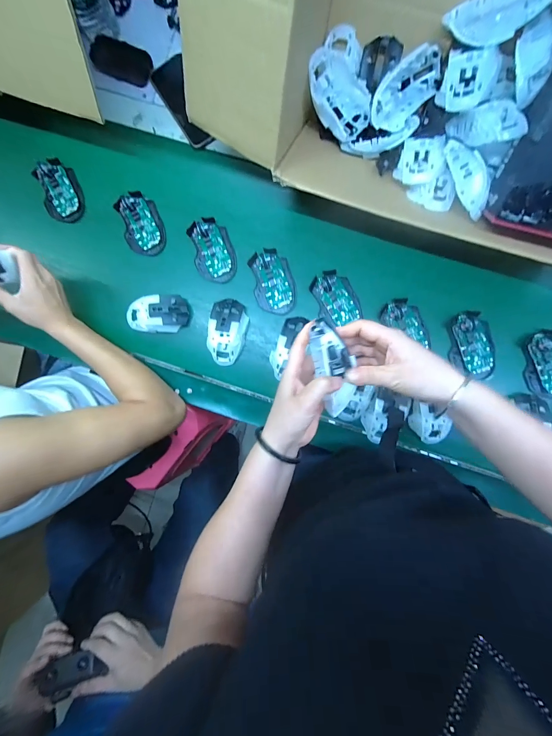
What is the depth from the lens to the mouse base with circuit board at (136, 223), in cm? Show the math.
Edge pixels: (129, 192), (153, 256)
Physical span across the view ~ 12.6 cm
Apparent span = sqrt((153 - 129)**2 + (256 - 192)**2) = 68 px
Focal length ~ 300 px
Distance = focal length * physical span / apparent span = 300 * 12.6 / 68 = 55.6 cm
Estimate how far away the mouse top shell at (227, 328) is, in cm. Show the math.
Edge pixels: (234, 299), (218, 365)
Physical span across the view ~ 12.1 cm
Apparent span = sqrt((234 - 218)**2 + (365 - 299)**2) = 68 px
Distance = focal length * physical span / apparent span = 300 * 12.1 / 68 = 53.4 cm
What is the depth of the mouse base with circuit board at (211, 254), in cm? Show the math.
Edge pixels: (202, 217), (222, 283)
Physical span across the view ~ 12.4 cm
Apparent span = sqrt((222 - 202)**2 + (283 - 217)**2) = 69 px
Distance = focal length * physical span / apparent span = 300 * 12.4 / 69 = 53.9 cm
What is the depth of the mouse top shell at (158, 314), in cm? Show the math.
Edge pixels: (126, 314), (191, 315)
Physical span across the view ~ 11.7 cm
Apparent span = sqrt((191 - 126)**2 + (315 - 314)**2) = 65 px
Distance = focal length * physical span / apparent span = 300 * 11.7 / 65 = 54.0 cm
